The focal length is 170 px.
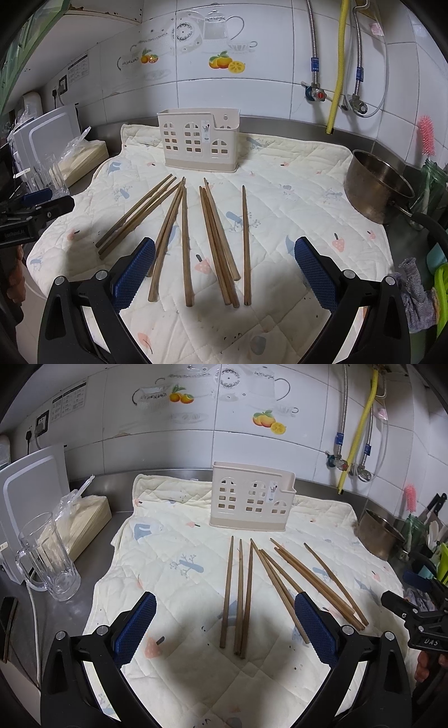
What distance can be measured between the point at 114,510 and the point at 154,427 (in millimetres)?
276

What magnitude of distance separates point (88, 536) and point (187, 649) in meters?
0.340

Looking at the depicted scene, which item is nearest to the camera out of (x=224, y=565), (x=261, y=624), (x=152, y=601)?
(x=152, y=601)

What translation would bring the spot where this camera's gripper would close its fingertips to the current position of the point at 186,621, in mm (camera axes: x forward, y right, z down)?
(77, -51, 66)

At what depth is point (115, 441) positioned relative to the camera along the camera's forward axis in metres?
0.350

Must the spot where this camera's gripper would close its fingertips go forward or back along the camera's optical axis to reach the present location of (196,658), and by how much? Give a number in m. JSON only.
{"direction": "forward", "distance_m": 0.037}

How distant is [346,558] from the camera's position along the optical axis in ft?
1.162

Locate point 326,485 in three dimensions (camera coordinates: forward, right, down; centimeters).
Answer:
(49.4, 34.6, -20.4)

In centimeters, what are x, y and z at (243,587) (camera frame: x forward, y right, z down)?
(26.7, 2.7, 6.7)

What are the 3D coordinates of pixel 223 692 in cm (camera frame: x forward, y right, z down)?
(13.6, -0.2, 15.9)

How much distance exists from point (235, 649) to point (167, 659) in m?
0.081

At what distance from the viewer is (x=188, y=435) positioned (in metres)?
0.385

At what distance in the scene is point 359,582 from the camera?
0.285 meters

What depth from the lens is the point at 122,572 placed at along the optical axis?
0.253 metres

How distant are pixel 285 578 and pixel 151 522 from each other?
12.26 inches

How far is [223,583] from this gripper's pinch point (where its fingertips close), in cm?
14.3

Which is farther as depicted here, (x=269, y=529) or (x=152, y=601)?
(x=269, y=529)

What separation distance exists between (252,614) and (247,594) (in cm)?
3.6

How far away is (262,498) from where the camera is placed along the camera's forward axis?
36.4 cm

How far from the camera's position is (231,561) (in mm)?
313

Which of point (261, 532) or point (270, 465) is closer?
point (261, 532)

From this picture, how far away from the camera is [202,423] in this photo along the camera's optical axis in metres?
0.368

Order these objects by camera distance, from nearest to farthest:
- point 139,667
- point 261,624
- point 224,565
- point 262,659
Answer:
1. point 139,667
2. point 262,659
3. point 261,624
4. point 224,565

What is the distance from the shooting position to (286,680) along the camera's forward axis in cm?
14.7

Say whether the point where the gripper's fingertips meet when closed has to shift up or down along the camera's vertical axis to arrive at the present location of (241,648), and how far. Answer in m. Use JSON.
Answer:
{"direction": "down", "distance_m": 0.090}

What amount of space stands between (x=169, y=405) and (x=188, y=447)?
0.138m
